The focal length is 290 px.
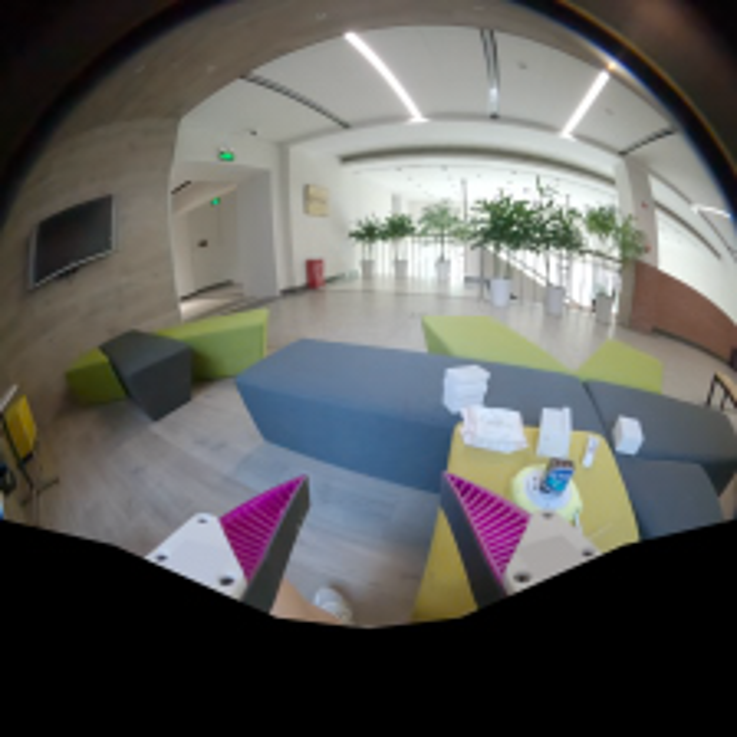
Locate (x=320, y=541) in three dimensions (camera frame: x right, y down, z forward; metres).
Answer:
(-0.153, 0.548, 0.781)

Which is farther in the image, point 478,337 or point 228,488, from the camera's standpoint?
point 478,337

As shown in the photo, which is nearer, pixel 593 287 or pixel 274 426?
pixel 274 426

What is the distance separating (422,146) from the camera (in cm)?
476.8

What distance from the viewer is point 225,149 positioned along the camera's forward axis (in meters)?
3.08

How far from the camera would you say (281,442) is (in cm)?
116.5

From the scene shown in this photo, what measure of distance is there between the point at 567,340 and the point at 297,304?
366.5 centimetres

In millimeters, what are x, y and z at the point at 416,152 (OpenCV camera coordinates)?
(1039, -4745, 4969)

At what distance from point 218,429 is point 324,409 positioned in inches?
30.53

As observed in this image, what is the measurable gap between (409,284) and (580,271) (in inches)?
133.34

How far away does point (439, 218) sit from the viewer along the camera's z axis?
5541 mm

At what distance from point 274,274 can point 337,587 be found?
4.93 meters

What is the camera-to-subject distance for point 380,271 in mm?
6677

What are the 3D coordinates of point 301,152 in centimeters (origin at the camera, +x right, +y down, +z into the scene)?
(-134.6, -424.7, 437.5)

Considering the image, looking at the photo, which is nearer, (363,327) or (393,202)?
(363,327)

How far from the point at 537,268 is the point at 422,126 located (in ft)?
10.84

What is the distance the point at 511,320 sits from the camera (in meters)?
3.10

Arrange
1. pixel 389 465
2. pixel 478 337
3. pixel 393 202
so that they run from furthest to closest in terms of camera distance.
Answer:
pixel 393 202, pixel 478 337, pixel 389 465

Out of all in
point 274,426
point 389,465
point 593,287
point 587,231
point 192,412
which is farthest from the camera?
point 593,287

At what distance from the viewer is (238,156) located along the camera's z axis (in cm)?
336.5

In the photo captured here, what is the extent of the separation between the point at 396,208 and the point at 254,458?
26.769 feet

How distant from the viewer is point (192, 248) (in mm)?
5821

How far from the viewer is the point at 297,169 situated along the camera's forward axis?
443.5cm
